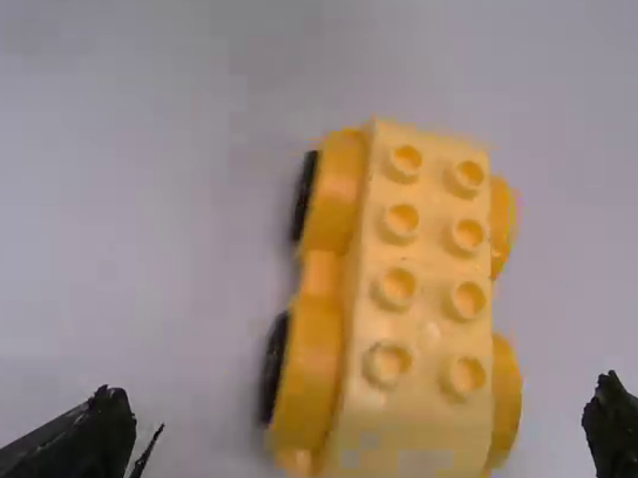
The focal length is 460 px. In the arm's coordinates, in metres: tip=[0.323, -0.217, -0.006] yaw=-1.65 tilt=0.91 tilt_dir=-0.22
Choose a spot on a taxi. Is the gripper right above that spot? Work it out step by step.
Taxi: pixel (418, 302)
Going straight down, the gripper lands at: (353, 414)
Gap right in the image ≈ 0.013 m
Gap up in the image ≈ 0.022 m
Image right, in the arm's axes = (cos(yaw), sin(yaw)) = (cos(-1.65), sin(-1.65)) = (-0.079, -0.997)
Image up, in the arm's axes = (-sin(yaw), cos(yaw)) = (0.997, -0.079)
Move = gap right · image right + gap up · image up = 0.013 · (-0.079, -0.997) + 0.022 · (0.997, -0.079) = (0.021, -0.015) m
Target = tip + move = (0.323, -0.217) + (0.021, -0.015) = (0.344, -0.232) m
Distance to move = √(0.021² + (-0.015)²) = 0.026 m
Lined up (within 0.02 m)? 0.026 ≥ 0.02, so no
